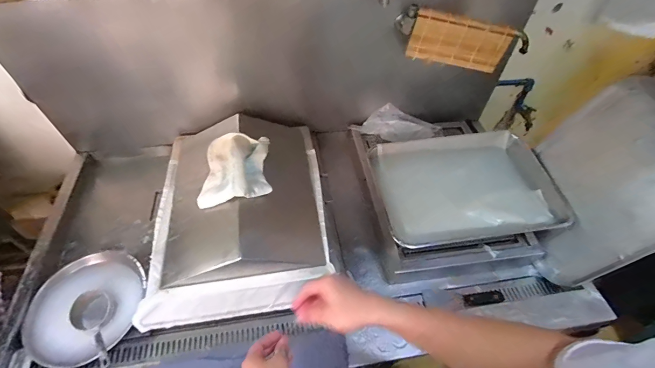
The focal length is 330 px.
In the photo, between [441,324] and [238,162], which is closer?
[441,324]

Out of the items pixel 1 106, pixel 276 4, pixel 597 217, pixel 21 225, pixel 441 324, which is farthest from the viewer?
pixel 21 225

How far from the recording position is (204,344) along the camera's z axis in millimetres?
776

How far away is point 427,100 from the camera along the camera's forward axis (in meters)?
1.426

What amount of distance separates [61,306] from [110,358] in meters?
0.168

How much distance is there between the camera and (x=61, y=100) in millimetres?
1003

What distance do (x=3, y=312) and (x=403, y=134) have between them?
45.04 inches

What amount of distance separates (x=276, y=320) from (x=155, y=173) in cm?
73.0

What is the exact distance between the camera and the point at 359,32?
96.2 cm

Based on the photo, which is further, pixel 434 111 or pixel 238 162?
pixel 434 111

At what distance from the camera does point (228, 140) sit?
0.866m

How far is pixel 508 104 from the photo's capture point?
159.7cm

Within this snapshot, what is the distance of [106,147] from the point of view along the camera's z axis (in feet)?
3.594

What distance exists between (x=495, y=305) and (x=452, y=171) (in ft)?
1.278

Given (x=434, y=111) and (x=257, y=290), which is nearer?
(x=257, y=290)

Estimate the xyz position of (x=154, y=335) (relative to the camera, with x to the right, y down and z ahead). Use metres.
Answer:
(-0.405, 0.356, 0.773)

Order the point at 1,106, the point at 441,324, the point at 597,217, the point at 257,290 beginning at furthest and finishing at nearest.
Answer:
the point at 1,106, the point at 597,217, the point at 257,290, the point at 441,324

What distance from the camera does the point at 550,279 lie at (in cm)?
92.6

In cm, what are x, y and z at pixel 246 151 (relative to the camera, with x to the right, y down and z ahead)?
(-20.3, -8.1, 83.1)

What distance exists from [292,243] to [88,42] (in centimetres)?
88.8

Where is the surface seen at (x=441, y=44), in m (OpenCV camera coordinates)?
(0.303, -0.370, 0.875)

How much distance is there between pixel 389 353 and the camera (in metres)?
0.714

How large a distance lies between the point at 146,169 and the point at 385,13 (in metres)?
0.942
